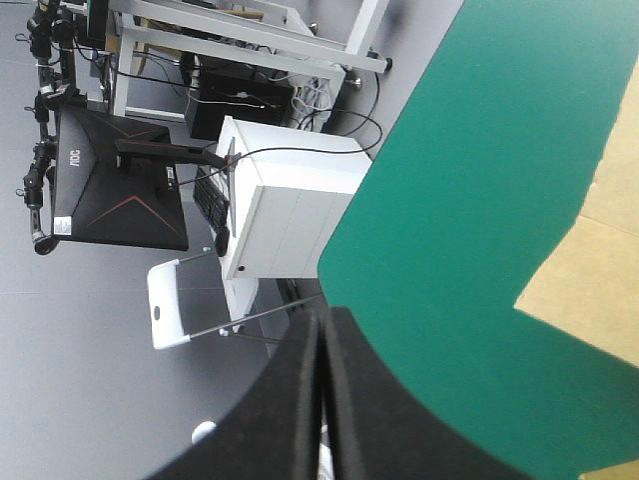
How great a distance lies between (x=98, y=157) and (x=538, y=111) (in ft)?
5.441

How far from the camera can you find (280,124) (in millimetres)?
2433

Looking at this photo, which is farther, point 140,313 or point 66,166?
point 140,313

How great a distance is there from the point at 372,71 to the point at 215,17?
2.331 ft

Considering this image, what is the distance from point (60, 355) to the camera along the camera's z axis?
2.160 meters

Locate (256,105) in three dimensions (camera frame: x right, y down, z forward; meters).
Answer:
(-0.285, -0.531, 2.372)

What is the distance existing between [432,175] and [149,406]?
2.003 metres

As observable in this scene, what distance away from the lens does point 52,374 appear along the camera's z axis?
2.093 metres

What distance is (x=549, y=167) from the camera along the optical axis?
38.9cm

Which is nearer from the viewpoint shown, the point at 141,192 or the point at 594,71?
the point at 594,71

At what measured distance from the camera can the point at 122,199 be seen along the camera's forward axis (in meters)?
1.661

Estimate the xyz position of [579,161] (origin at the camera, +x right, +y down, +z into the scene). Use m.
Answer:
(0.194, -0.040, 0.366)

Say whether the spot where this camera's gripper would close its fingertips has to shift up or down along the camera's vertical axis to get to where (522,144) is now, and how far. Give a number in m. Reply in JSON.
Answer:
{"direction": "up", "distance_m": 0.091}

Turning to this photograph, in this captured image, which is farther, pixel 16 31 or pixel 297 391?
pixel 16 31

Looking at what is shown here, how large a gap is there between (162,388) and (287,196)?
1.148 m

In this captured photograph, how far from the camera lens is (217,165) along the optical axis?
181.1 cm

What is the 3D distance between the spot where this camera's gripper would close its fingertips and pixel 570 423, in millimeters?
326

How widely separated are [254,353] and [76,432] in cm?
82.9

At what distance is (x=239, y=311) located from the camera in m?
2.129

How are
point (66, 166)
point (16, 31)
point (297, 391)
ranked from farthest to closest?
1. point (16, 31)
2. point (66, 166)
3. point (297, 391)

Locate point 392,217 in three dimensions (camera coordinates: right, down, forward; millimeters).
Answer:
(90, 2, 571)

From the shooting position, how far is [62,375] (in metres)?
2.103

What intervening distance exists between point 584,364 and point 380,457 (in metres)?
0.354

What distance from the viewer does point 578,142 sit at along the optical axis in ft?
1.206

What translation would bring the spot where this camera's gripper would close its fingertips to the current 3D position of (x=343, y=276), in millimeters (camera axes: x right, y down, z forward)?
(37, 50, 544)

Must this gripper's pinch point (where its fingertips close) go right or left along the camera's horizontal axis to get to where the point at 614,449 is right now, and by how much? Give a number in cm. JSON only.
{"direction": "right", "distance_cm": 19.8}

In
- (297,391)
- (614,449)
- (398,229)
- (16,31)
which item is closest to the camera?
(297,391)
